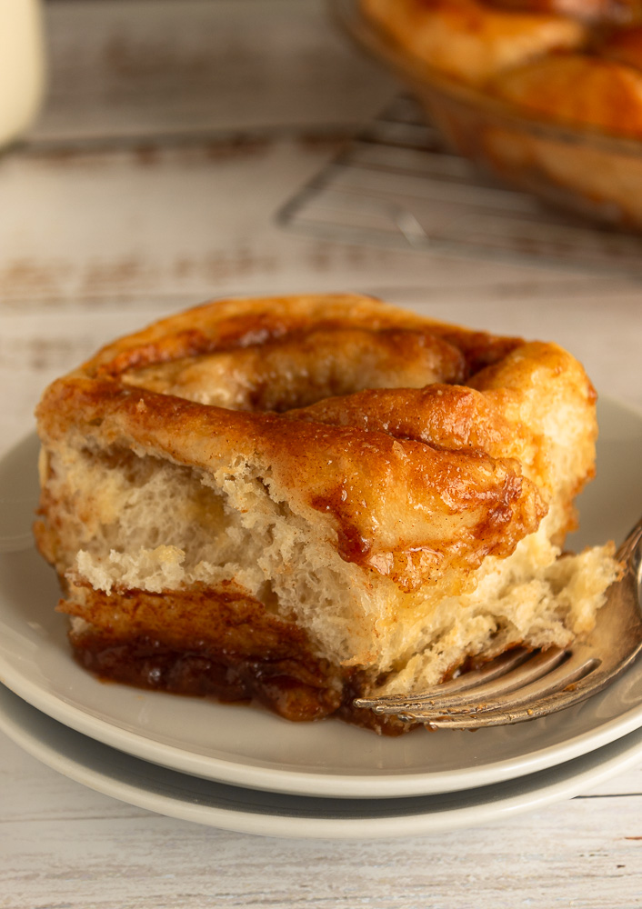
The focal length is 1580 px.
the glazed cinnamon roll at column 317, row 500 grasp width ... 3.7 inches
camera range to the glazed cinnamon roll at column 317, row 500 ... 10.0 inches
